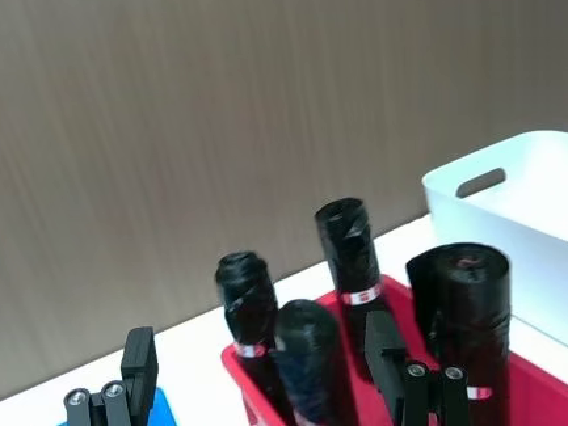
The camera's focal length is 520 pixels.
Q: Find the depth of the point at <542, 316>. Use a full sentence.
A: The z-distance from the camera to the point at <542, 316> is 483 mm.
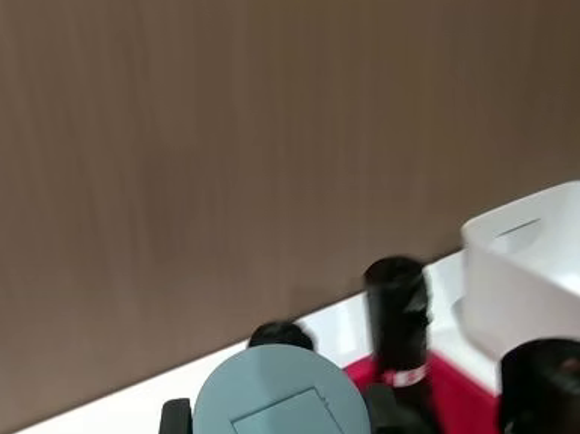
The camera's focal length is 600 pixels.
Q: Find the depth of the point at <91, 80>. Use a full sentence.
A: The z-distance from the camera to the point at <91, 80> is 410 mm.
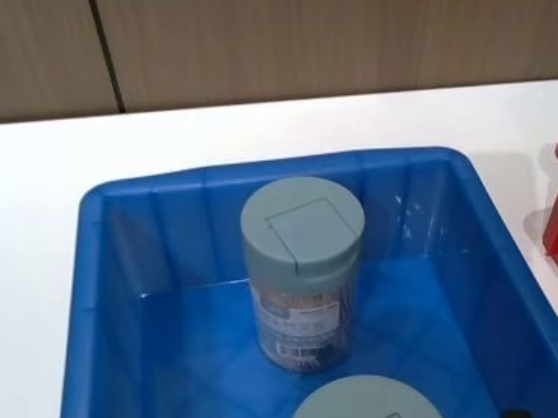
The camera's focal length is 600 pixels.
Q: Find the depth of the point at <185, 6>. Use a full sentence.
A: The z-distance from the camera to the point at <185, 6> is 373 mm.
